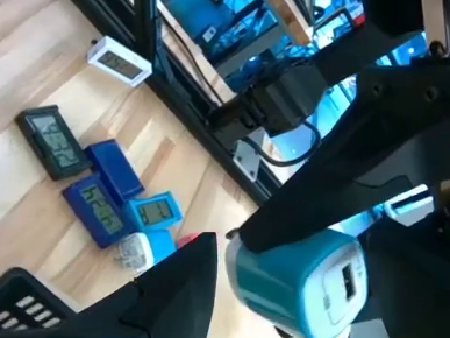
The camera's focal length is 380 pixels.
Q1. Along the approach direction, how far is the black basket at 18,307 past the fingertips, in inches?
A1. 3.7 inches

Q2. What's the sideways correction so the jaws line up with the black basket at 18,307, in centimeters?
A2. left by 16.3 centimeters

